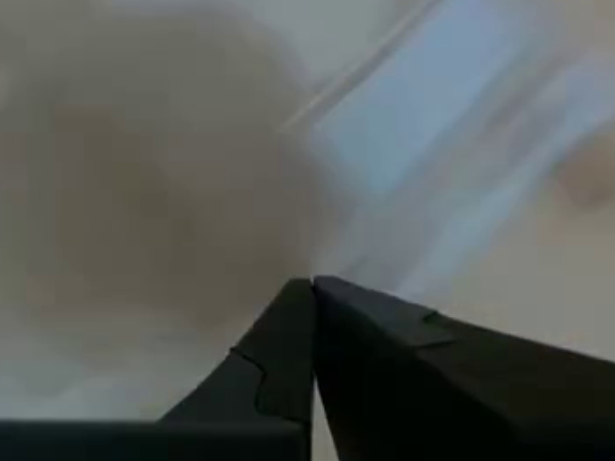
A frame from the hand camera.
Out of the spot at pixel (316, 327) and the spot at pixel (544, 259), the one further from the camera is the spot at pixel (544, 259).
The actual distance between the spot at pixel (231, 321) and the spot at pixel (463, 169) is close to 58 mm.
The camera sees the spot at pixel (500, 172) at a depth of 127 mm.
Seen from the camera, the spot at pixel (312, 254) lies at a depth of 118 mm.
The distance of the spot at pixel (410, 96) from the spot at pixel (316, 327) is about 53 mm.
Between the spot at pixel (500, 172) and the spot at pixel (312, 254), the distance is 45 mm.
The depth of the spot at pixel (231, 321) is 116 mm.
